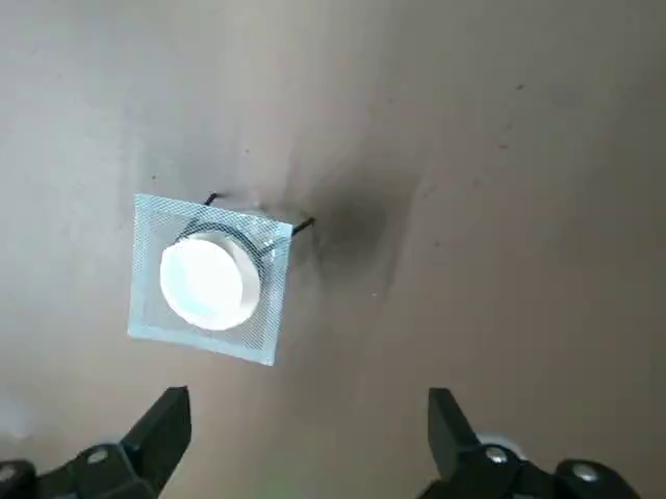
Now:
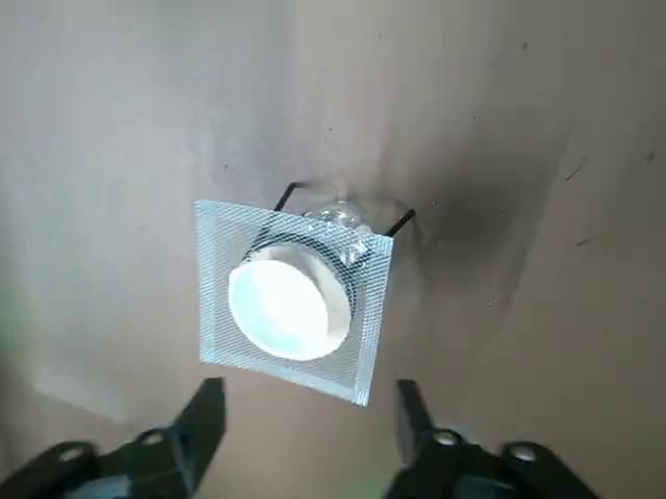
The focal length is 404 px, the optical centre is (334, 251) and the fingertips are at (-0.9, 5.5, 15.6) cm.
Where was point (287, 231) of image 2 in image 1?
[211, 220]
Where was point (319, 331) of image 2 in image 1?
[234, 303]
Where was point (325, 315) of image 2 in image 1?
[240, 288]
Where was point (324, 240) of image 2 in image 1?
[242, 230]
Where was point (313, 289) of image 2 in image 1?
[232, 265]
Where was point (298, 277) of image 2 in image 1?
[219, 255]
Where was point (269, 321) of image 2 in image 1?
[194, 293]
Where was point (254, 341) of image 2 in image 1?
[179, 314]
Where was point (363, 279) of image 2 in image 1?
[270, 261]
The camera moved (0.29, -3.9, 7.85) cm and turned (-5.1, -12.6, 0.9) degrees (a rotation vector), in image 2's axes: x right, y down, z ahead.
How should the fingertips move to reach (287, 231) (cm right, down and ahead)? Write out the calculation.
Match in image 1: (211, 220)
Lens distortion: small
Without the rotation = (211, 220) rotated by (5.1, 12.6, -0.9) degrees = (302, 187)
Parallax in y = 187 - 231 = -44 px
Pixels from centre = 187 - 251 = -64 px
Depth = (focal length * move down - pixels from centre * move ahead) / parallax = (404 * (-3.9) - (-64) * 7.85) / (-44) = (-1575.6 - (-502.4)) / (-44) = -1073.2 / (-44) = 24.4 cm
Right of the camera = (x - centre x) * depth / focal length = (287 - 334) * 24.4 / 404 = -2.8 cm
Down from the camera = (y - centre y) * depth / focal length = (231 - 251) * 24.4 / 404 = -1.2 cm
From the fingertips = (right, down, depth) - fingertips = (-2.8, -1.2, 24.4) - (-0.9, 5.5, 15.6) = (-1.9, -6.7, 8.8) cm
Between the fingers? no
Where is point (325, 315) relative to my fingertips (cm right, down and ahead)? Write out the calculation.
Match in image 1: (240, 288)
Lens distortion: small
Without the rotation = (240, 288) rotated by (5.1, 12.6, -0.9) degrees = (331, 252)
Parallax in y = 252 - 315 = -63 px
Pixels from centre = 252 - 251 = 1 px
Depth = (focal length * move down - pixels from centre * move ahead) / parallax = (404 * (-3.9) - 1 * 7.85) / (-63) = (-1575.6 - 7.85) / (-63) = -1583.45 / (-63) = 25.1 cm
Right of the camera = (x - centre x) * depth / focal length = (325 - 334) * 25.1 / 404 = -0.6 cm
Down from the camera = (y - centre y) * depth / focal length = (315 - 251) * 25.1 / 404 = 4.0 cm
From the fingertips = (right, down, depth) - fingertips = (-0.6, 4.0, 25.1) - (-0.9, 5.5, 15.6) = (0.3, -1.5, 9.5) cm
Between the fingers? no
